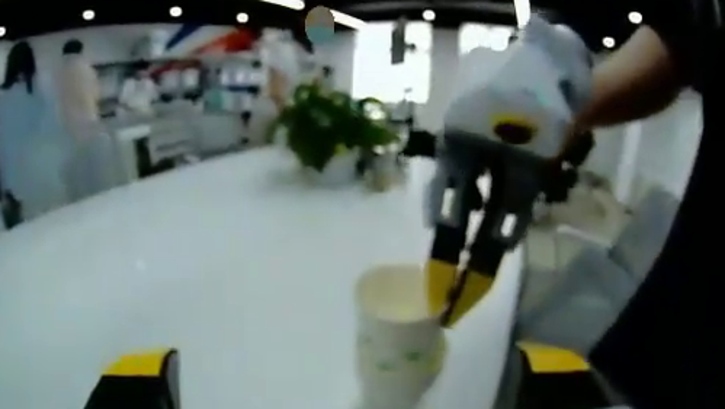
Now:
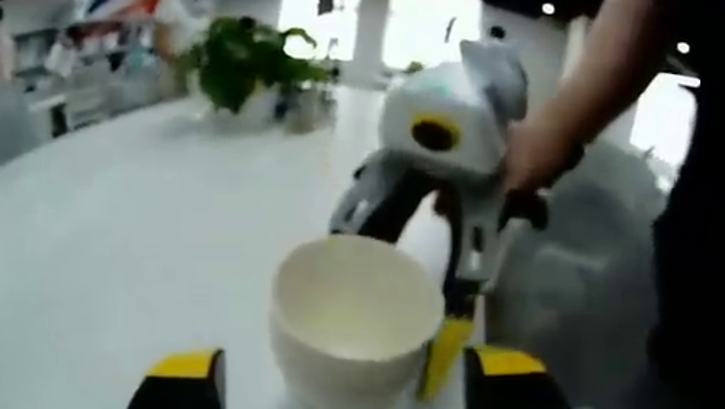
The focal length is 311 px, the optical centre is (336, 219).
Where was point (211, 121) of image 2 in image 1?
[297, 176]
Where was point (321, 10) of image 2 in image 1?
[394, 59]
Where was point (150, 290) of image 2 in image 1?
[257, 320]
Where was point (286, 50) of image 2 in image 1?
[364, 118]
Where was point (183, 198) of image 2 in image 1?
[279, 249]
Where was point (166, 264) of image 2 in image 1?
[269, 301]
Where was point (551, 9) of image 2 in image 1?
[611, 42]
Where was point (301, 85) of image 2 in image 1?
[377, 150]
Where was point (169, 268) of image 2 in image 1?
[271, 305]
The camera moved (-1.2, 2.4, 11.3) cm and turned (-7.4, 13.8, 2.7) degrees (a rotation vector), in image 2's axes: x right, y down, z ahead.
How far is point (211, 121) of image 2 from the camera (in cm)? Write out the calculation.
In image 1: (297, 176)
Lens distortion: too large to triangulate
Depth ≈ 82.8 cm
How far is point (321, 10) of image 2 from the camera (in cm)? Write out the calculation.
In image 1: (394, 59)
Lens distortion: too large to triangulate
Depth ≈ 188.2 cm
